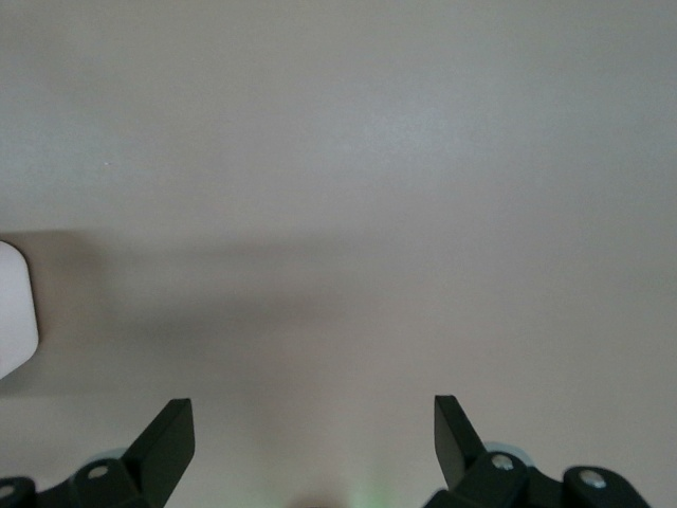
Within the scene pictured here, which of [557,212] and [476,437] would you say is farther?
[557,212]

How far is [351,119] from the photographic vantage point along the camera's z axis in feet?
1.885

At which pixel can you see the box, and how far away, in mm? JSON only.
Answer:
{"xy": [13, 307], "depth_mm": 565}

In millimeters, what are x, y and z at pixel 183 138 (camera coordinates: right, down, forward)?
(-224, -167, 580)

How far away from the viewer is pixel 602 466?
67.3 centimetres

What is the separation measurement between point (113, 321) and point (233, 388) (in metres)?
0.213

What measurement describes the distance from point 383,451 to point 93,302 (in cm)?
51.8

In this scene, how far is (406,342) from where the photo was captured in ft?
2.085

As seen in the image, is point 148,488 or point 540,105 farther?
point 540,105

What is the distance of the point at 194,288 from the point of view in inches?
24.44

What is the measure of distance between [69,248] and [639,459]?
38.10 inches

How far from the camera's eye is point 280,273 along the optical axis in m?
0.616

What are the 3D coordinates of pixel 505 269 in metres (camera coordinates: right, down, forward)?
(0.246, 0.020, 0.613)

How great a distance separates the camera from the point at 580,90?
1.856 ft

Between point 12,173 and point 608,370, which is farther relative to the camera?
point 608,370

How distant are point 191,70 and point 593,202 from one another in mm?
605

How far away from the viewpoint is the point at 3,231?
1.984ft

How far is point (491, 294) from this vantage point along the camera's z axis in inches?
24.43
